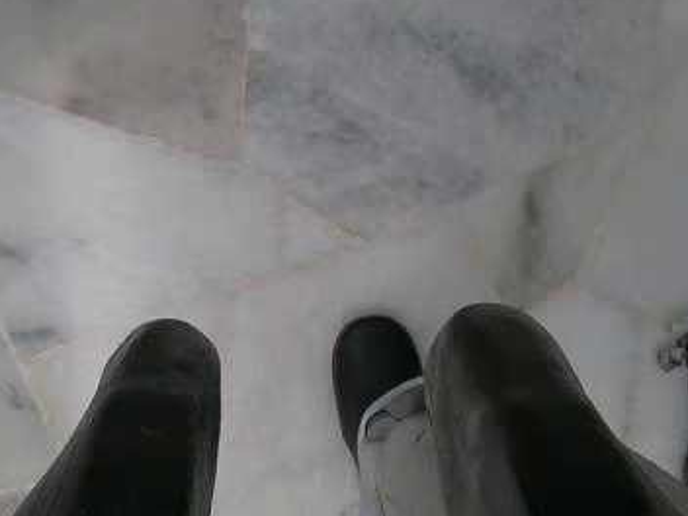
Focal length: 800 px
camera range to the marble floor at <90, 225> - 622 mm
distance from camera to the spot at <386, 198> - 631 mm
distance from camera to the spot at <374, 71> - 627 mm
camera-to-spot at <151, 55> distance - 619 mm
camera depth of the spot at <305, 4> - 623 mm
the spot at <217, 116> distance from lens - 623 mm
